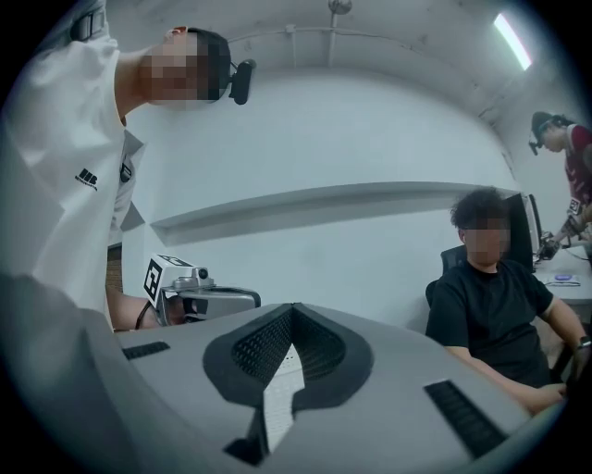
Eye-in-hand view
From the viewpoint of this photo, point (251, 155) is 73.0 centimetres away.
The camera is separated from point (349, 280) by 73.2 centimetres.
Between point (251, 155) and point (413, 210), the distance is 111.6 centimetres.
